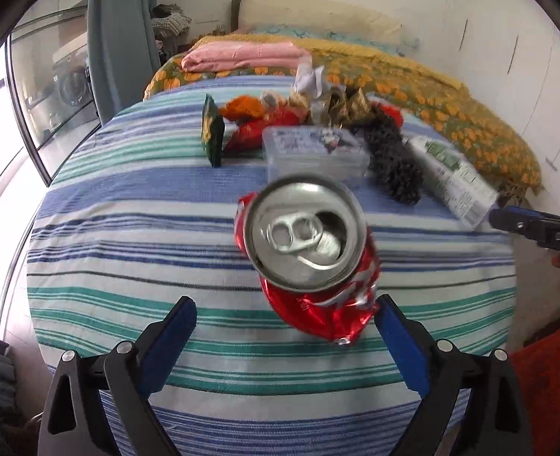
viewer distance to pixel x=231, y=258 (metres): 0.147
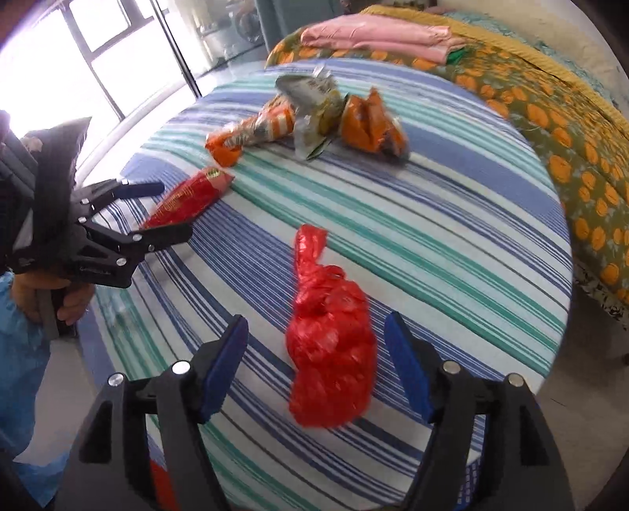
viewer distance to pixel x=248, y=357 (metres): 0.148
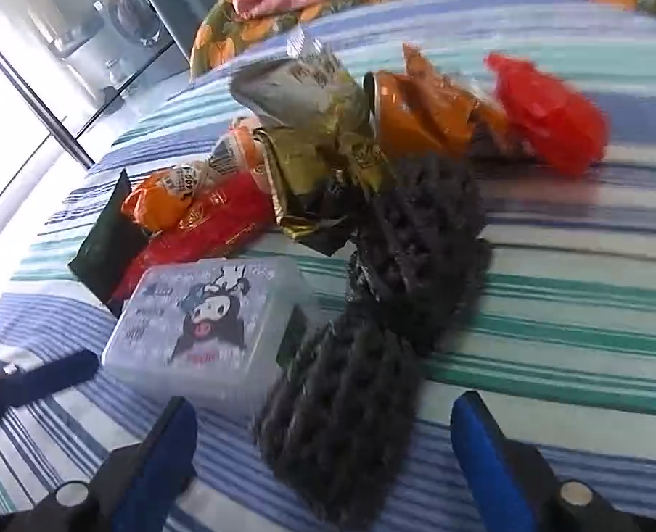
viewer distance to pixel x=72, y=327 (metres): 0.271
